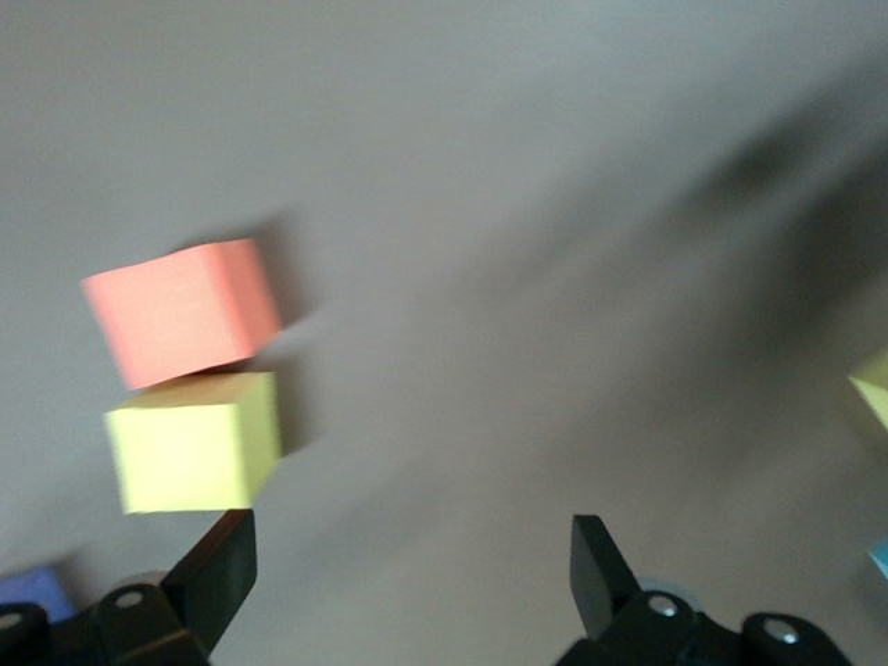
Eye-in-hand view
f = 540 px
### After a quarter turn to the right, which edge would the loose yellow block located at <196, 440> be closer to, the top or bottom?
top

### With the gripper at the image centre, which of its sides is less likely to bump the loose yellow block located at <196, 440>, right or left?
right

